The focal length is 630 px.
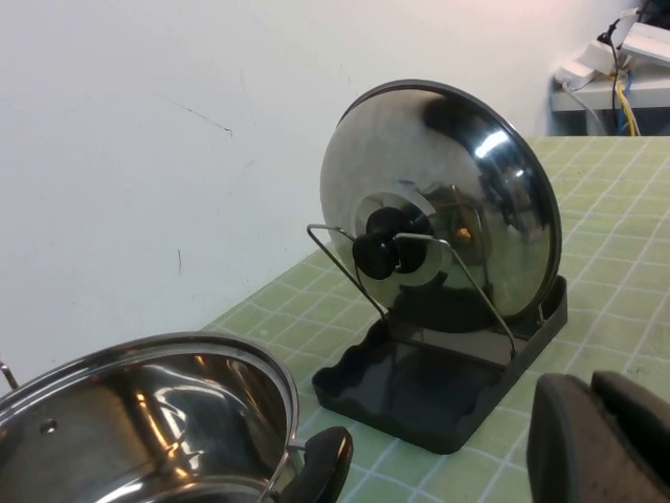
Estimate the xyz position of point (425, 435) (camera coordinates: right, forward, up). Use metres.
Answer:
(0.070, 0.470, -0.130)

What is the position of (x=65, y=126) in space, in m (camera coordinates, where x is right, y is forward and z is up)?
(-0.235, 0.564, 0.119)

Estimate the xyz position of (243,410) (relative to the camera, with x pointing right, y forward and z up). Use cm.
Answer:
(-5.7, 41.0, -9.7)

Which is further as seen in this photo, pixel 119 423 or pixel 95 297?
pixel 95 297

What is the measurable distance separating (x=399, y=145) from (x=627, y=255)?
31.5 cm

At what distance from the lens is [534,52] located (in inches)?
45.73

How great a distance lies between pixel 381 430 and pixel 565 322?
0.201m

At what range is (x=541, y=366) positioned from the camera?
52.9 centimetres

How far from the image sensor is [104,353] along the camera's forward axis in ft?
1.423

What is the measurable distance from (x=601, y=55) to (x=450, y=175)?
937 mm

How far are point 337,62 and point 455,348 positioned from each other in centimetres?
41.3

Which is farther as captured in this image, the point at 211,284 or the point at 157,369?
the point at 211,284

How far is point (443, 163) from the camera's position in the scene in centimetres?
45.9

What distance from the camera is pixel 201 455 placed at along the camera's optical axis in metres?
0.440

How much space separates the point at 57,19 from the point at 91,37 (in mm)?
33

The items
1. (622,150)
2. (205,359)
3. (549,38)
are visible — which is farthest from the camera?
(549,38)

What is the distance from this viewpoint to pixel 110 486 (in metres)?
0.443

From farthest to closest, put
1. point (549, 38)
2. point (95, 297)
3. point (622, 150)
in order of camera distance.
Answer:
point (549, 38)
point (622, 150)
point (95, 297)

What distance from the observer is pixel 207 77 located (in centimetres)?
66.2

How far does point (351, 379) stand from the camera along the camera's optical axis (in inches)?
22.13

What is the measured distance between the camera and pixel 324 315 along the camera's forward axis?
2.278 feet

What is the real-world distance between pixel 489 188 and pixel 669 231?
338mm

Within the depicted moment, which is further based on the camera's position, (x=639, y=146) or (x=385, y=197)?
(x=639, y=146)
